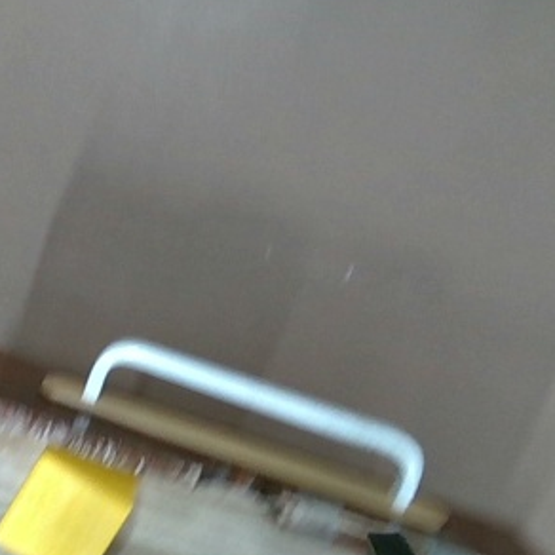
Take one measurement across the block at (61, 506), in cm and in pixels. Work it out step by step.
True size ≈ 5.0 cm
Edge pixels: (23, 484), (115, 539)
Size in the image = √((115 − 23)² + (539 − 484)²) = 107 px
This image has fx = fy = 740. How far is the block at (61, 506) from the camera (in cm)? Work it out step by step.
Depth = focal length × true size / size in the image = 740 × 5.0 / 107 = 34.6 cm
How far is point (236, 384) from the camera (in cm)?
35.0
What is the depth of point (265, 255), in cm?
48.6
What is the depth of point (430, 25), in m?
0.46
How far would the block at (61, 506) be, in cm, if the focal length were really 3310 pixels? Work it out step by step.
Depth = focal length × true size / size in the image = 3310 × 5.0 / 107 = 154.7 cm
